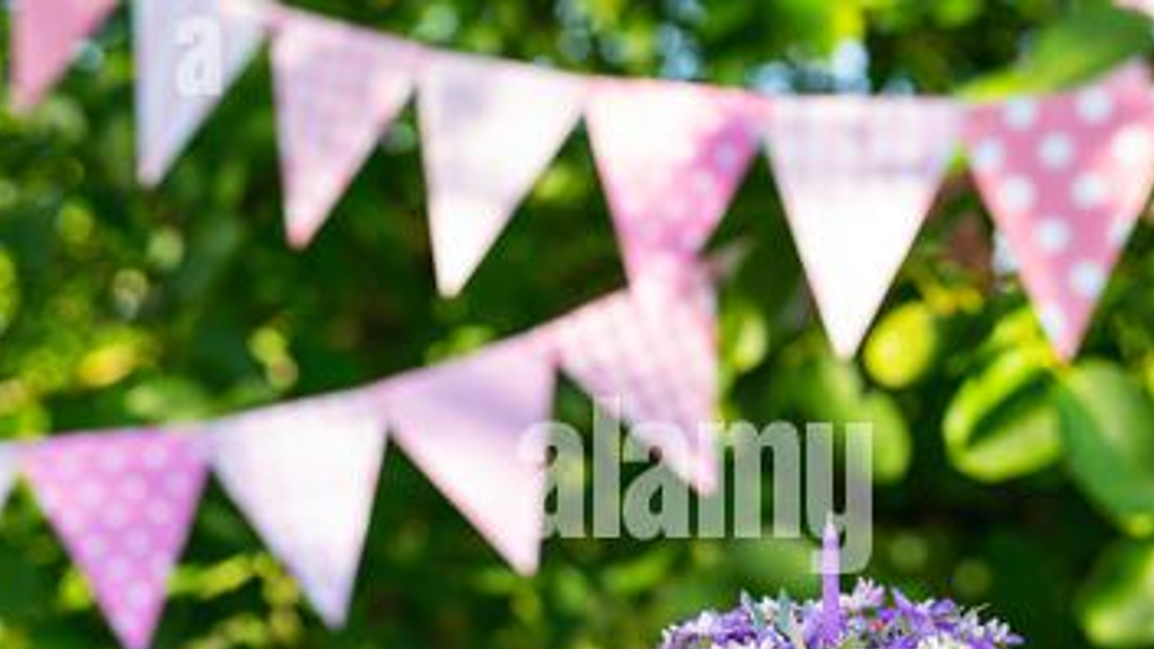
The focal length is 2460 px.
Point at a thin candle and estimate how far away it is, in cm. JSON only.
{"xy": [831, 585], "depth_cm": 109.5}
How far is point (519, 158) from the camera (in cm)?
141.4
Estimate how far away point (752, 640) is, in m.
1.108
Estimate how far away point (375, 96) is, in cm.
144.7
